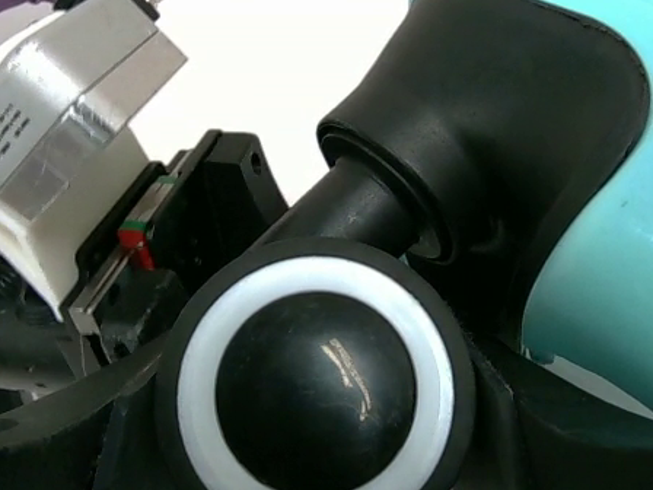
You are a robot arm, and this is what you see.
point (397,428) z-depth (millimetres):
93
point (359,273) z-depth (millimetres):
101
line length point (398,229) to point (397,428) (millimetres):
47
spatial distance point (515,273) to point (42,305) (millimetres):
147
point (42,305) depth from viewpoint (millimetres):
187
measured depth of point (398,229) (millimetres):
126
